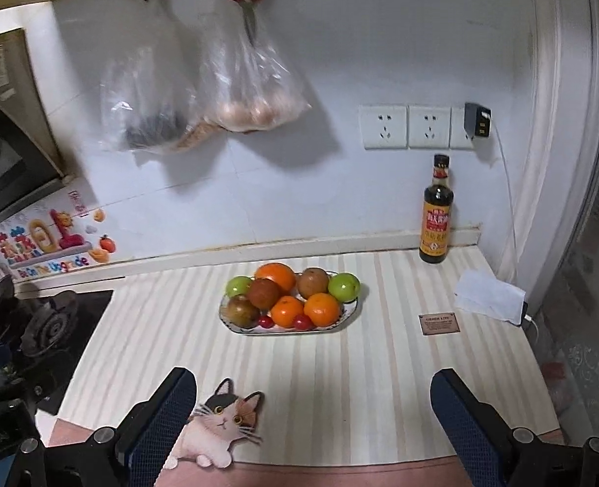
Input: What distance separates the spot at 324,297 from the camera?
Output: 52.4 cm
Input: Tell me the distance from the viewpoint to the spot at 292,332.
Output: 53.9 cm
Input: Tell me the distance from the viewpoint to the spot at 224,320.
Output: 55.5 cm
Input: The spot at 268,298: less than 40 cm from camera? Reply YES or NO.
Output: NO
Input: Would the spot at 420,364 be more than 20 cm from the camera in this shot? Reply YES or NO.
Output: YES
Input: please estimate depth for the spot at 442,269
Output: 61.4 cm
